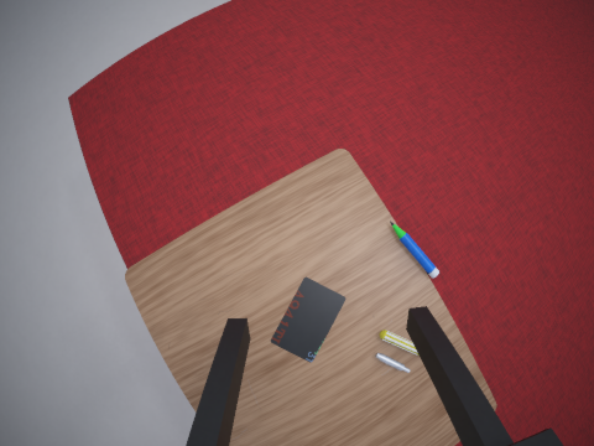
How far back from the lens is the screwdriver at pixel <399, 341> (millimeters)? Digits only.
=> 322
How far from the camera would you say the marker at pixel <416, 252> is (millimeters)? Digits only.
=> 344
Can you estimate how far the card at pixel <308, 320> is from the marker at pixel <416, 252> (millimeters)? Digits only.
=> 148
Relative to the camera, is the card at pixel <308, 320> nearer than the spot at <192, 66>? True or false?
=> True
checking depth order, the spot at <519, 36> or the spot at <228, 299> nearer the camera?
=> spot at <228, 299>
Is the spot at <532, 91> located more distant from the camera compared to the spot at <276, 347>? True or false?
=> True
